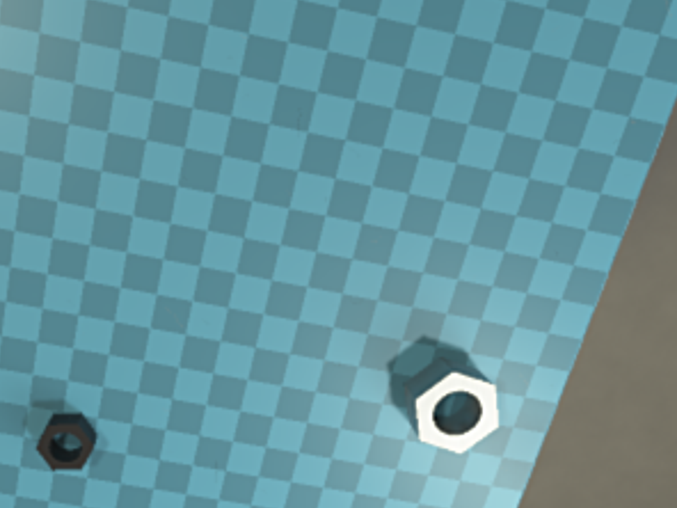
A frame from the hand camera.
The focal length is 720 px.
- Relative to the camera, is the nut at <67, 456> nearer than the surface at <598, 387>?
Options: Yes | No
- Yes
- Work out how far the surface at <250, 369> is from the camera's viewpoint.
Options: 66.8 centimeters | 35.9 centimeters
- 35.9 centimeters
- What distance separates the surface at <627, 122> from the camera?
Options: 53.6 centimeters | 25.3 centimeters | 78.0 centimeters | 36.8 centimeters
- 36.8 centimeters
- From this vantage point, how far off is the surface at <307, 499>?
Options: 38.4 centimeters | 57.1 centimeters
- 38.4 centimeters
- what's the real distance the surface at <307, 499> to the nut at <67, 456>
Options: 6.7 centimeters | 13.0 centimeters
- 13.0 centimeters
- Say how far the surface at <627, 122> is from the surface at <598, 387>.
Options: 98.5 centimeters | 340.7 centimeters | 183.2 centimeters
- 98.5 centimeters
